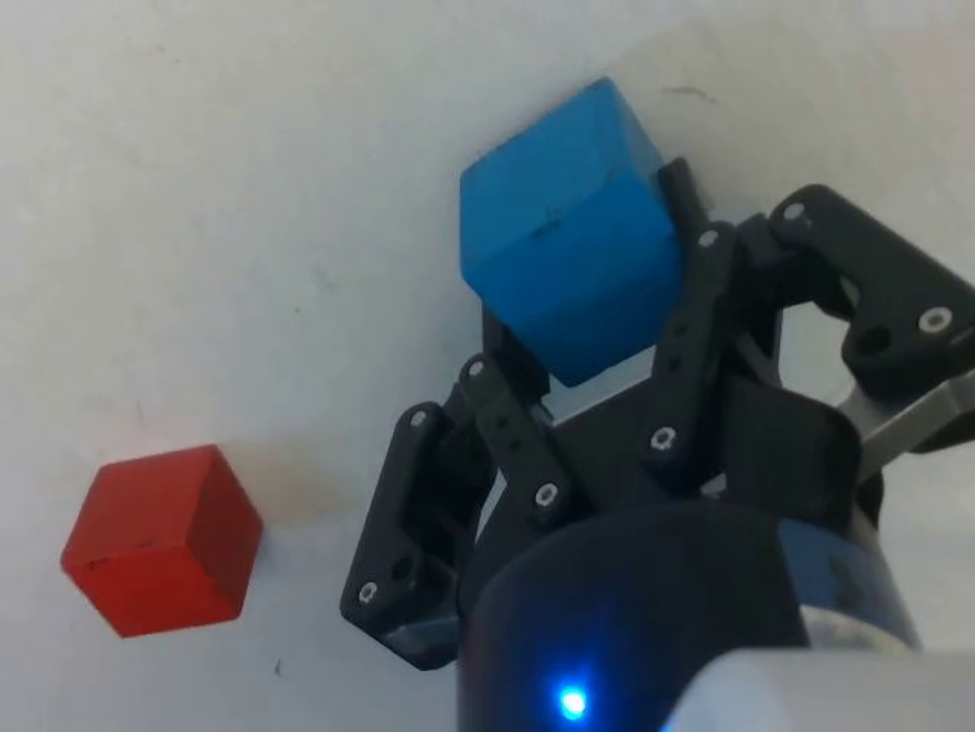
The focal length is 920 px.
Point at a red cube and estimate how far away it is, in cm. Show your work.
Pixel: (160, 549)
Edge pixels: (61, 561), (261, 525)
Size in pixels = √((261 − 61)² + (561 − 525)²) = 203 px
Physical size ≈ 7.9 cm
Distance = focal length × physical size / size in pixels = 920 × 7.9 / 203 = 35.8 cm
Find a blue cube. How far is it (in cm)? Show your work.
Pixel: (570, 252)
Edge pixels: (485, 305), (657, 191)
Size in pixels = √((657 − 485)² + (305 − 191)²) = 206 px
Physical size ≈ 5.0 cm
Distance = focal length × physical size / size in pixels = 920 × 5.0 / 206 = 22.3 cm
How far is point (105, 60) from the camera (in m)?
0.27
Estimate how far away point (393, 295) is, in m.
0.32
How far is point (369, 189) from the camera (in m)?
0.29
